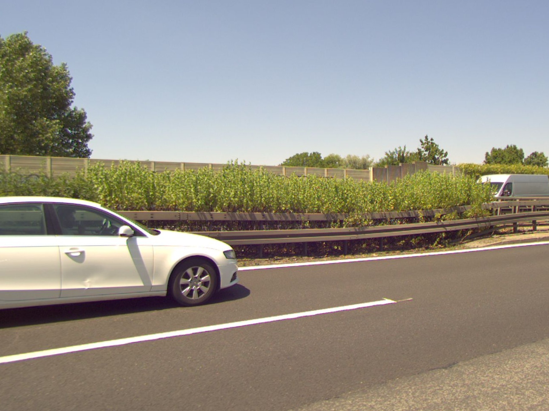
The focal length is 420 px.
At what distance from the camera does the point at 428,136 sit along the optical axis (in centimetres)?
5234

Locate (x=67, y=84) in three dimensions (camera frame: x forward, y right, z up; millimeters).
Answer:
(34496, -16722, 9410)

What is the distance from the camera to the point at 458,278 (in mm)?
7597

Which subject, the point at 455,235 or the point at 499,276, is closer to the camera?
the point at 499,276

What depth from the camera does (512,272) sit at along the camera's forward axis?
8.25 metres

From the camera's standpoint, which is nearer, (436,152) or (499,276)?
(499,276)

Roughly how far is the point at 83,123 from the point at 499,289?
37.3 meters

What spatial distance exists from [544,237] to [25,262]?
15.5 meters

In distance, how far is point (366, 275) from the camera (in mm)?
7837

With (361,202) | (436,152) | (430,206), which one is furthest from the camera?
(436,152)

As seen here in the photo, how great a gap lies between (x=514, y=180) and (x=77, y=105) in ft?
113

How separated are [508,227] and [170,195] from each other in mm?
12812

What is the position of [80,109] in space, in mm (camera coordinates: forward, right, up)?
(36914, -16728, 8034)

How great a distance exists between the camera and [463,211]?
13.8m

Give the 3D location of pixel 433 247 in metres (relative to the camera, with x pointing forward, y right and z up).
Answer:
(12.20, 4.66, -1.17)

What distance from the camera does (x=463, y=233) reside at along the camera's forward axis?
1408 centimetres

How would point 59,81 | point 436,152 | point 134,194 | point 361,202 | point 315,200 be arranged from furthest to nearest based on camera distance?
1. point 436,152
2. point 59,81
3. point 361,202
4. point 315,200
5. point 134,194

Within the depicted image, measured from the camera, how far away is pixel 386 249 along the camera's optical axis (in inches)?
469

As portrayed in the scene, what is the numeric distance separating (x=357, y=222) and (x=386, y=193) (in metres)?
1.49

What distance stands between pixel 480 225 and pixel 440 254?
5.57 metres

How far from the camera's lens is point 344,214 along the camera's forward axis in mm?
11456

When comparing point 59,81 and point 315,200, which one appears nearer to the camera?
point 315,200

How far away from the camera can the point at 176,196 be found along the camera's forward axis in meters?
9.60
